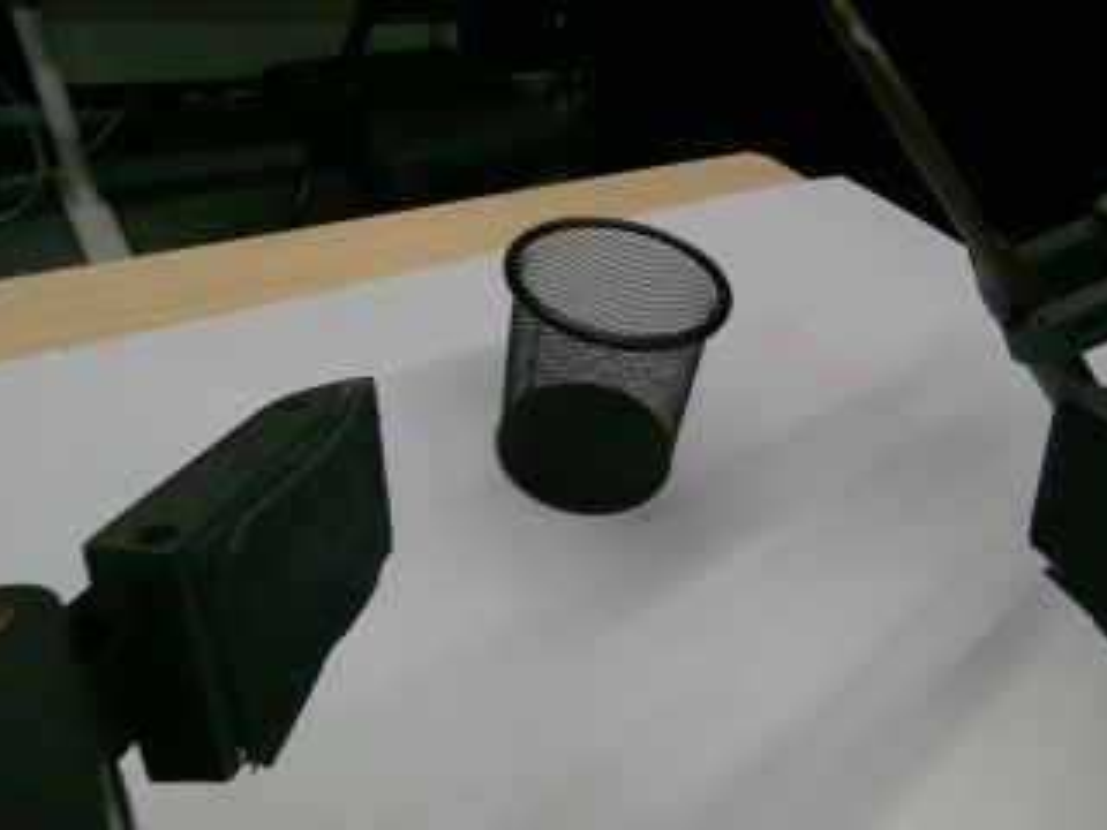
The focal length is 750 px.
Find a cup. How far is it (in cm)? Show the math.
Location: (620, 295)
Endpoints: (606, 511), (622, 221)
Apparent size = sqrt((622 - 606)^2 + (511 - 221)^2) = 290 px
Physical size ≈ 12.6 cm
Depth = focal length * physical size / apparent size = 750 * 12.6 / 290 = 32.6 cm
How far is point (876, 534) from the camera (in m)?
0.358
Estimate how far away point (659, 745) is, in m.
0.261
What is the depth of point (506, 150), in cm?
109.2
